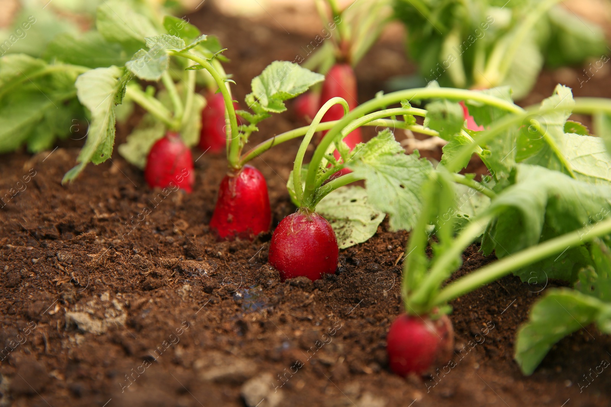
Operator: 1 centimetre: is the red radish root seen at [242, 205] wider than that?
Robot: Yes
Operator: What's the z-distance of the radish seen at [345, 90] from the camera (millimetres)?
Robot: About 419 millimetres
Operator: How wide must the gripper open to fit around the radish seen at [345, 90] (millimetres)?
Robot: About 21 millimetres
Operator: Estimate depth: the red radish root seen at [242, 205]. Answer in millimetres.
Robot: About 319 millimetres
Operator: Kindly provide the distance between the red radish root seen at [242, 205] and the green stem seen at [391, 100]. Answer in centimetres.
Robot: About 9.2 centimetres
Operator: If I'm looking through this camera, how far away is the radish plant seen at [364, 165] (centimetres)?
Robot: About 26.6 centimetres
